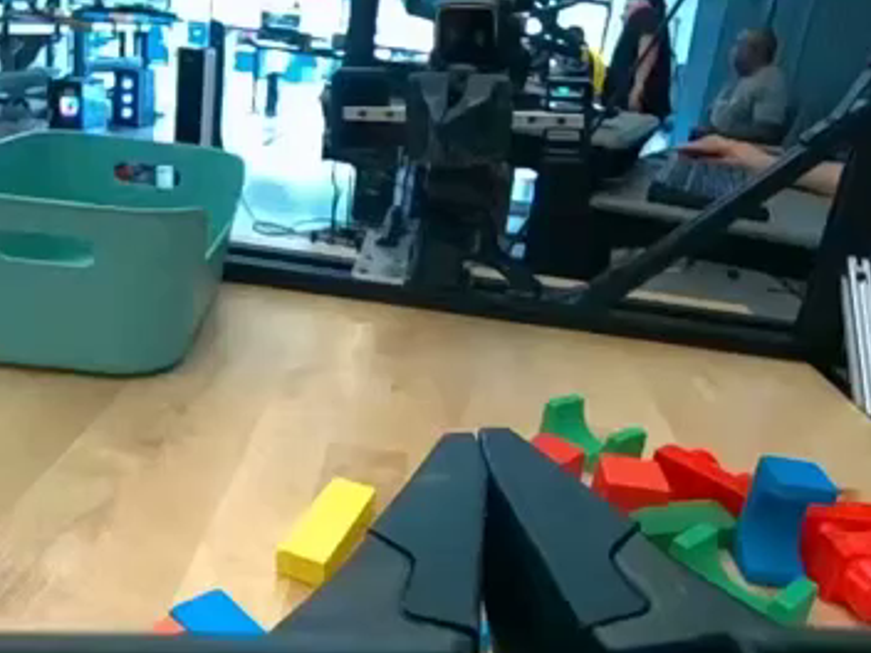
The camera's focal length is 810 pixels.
**Is the yellow block at x=322, y=540 in the direction the gripper goes when it moves left in the camera image?**
yes

**Placing a thin print of this photo face up on a lightbox and looking down, which side would the teal bin at x=75, y=218 appear on: left or right?**
left

**Which side of the image, left or right, is farther from the teal bin at x=75, y=218?**
right

